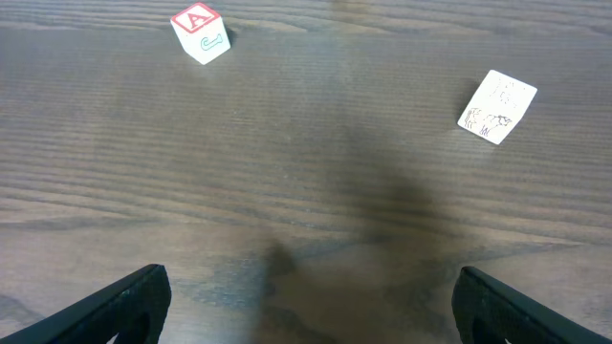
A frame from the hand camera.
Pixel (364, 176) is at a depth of 0.203 m.
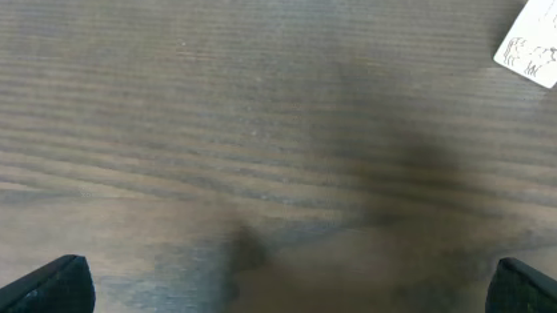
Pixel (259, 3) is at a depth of 0.240 m.
